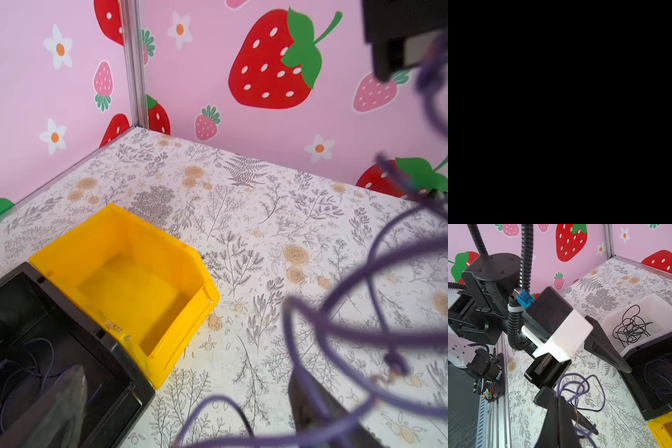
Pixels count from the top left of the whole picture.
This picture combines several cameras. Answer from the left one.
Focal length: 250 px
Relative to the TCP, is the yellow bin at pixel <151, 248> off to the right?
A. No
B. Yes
A.
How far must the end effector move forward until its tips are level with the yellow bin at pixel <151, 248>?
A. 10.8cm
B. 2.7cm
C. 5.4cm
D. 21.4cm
D.
